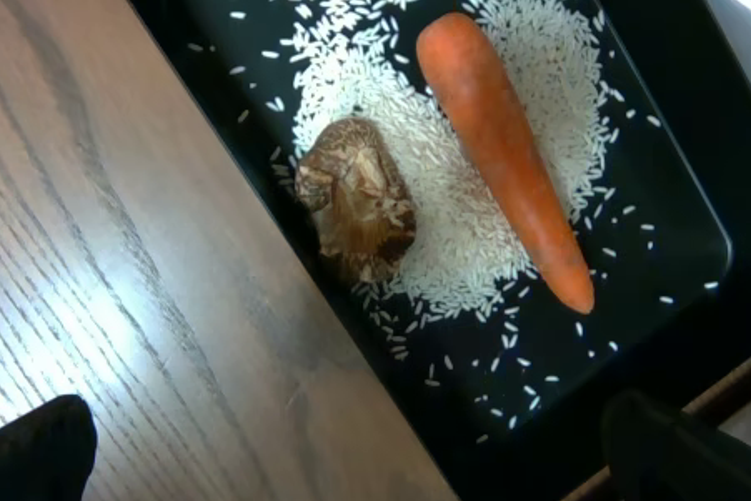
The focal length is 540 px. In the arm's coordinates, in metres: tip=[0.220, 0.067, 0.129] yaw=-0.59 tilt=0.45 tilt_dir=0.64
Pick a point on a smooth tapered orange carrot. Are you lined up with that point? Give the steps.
Smooth tapered orange carrot: pixel (458, 60)
Where the gripper would land: (297, 296)
Error right in the picture ≈ 0.060 m
Error up in the picture ≈ 0.096 m
Picture right, in the arm's axes = (cos(yaw), sin(yaw)) = (cos(-0.59), sin(-0.59)) = (0.831, -0.556)
Picture up, in the arm's axes = (-sin(yaw), cos(yaw)) = (0.556, 0.831)
Move = error right × picture right + error up × picture up = 0.060 × (0.831, -0.556) + 0.096 × (0.556, 0.831) = (0.103, 0.046) m
Target = tip + move = (0.220, 0.067) + (0.103, 0.046) = (0.323, 0.113) m
Distance to move = √(0.103² + 0.046²) = 0.113 m
Lined up (within 0.02 m)? 0.113 ≥ 0.02, so no
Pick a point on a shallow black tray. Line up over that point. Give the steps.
Shallow black tray: pixel (730, 207)
Where the gripper would land: (297, 296)
Error right in the picture ≈ 0.199 m
Error up in the picture ≈ 0.041 m
Picture right, in the arm's axes = (cos(yaw), sin(yaw)) = (cos(-0.59), sin(-0.59)) = (0.831, -0.556)
Picture up, in the arm's axes = (-sin(yaw), cos(yaw)) = (0.556, 0.831)
Move = error right × picture right + error up × picture up = 0.199 × (0.831, -0.556) + 0.041 × (0.556, 0.831) = (0.188, -0.077) m
Target = tip + move = (0.220, 0.067) + (0.188, -0.077) = (0.408, -0.010) m
Distance to move = √(0.188² + (-0.077)²) = 0.203 m
Lined up already (within 0.02 m)? 0.203 ≥ 0.02, so no
